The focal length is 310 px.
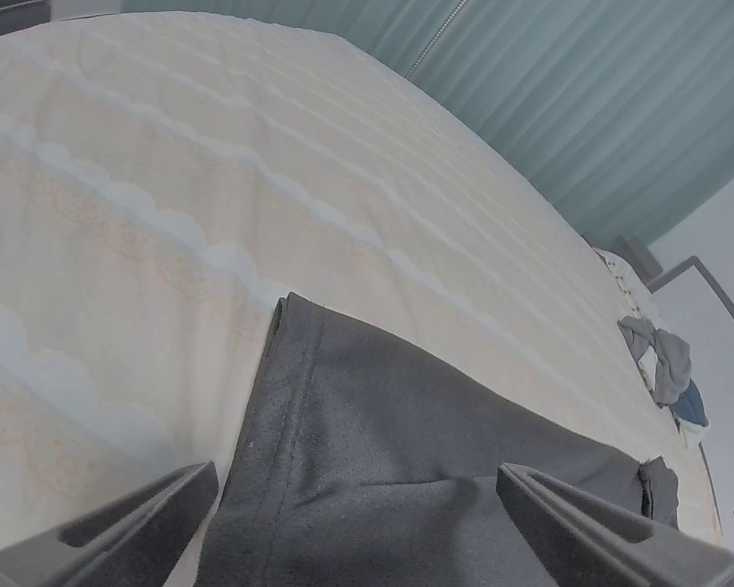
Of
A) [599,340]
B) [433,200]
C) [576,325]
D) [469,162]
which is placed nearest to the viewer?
[433,200]

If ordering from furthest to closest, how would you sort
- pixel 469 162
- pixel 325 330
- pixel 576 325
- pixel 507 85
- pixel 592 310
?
pixel 507 85 → pixel 469 162 → pixel 592 310 → pixel 576 325 → pixel 325 330

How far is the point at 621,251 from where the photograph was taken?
1.560 m

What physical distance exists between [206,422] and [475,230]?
0.312 m

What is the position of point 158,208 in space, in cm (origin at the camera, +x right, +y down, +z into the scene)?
(-8.9, -3.8, 11.4)

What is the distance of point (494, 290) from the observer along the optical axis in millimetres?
259

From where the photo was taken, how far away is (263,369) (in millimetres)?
100

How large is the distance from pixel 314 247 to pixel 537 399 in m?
0.189

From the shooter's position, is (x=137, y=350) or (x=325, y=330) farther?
(x=325, y=330)

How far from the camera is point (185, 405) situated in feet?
0.253

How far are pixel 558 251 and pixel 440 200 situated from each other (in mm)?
429

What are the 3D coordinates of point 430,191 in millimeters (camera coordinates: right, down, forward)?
(65, -106, 310)

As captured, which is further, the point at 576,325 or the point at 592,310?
the point at 592,310

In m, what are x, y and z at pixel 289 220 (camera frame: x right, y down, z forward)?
(-0.041, -0.039, 0.157)

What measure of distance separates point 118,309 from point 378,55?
155.6cm

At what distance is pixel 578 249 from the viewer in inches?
35.17

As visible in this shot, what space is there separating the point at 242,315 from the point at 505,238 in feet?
1.181

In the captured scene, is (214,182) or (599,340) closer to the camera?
(214,182)

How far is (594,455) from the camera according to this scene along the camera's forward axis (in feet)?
0.610

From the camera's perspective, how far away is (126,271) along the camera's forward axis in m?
0.091

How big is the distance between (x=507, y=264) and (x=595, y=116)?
1.505 metres

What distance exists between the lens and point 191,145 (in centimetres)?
15.0

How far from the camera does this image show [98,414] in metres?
0.061
